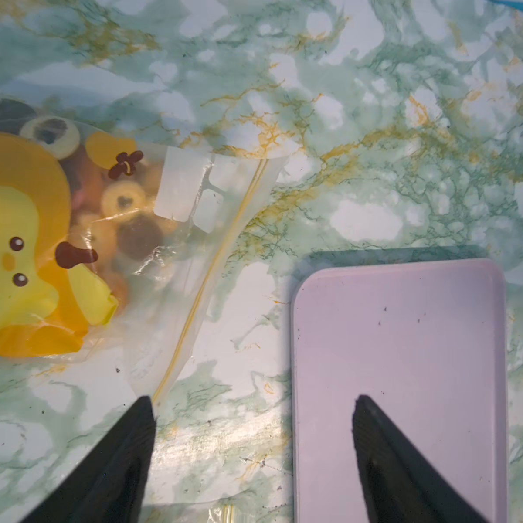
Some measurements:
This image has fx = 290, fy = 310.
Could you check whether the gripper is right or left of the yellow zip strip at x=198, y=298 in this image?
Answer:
right
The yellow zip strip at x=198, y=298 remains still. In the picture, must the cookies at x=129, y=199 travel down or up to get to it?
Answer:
down
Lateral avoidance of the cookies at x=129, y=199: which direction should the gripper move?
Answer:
right
